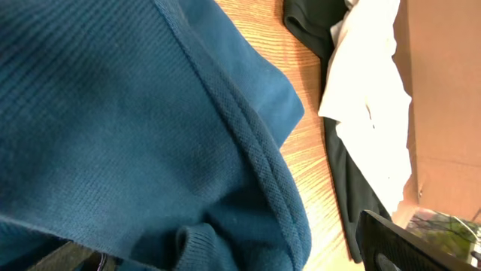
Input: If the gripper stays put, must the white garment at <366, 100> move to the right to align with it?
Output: Nope
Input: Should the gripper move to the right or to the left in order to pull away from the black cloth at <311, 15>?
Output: Left
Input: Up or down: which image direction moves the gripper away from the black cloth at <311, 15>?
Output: Down
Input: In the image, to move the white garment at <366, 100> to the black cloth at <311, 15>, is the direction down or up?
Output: Up
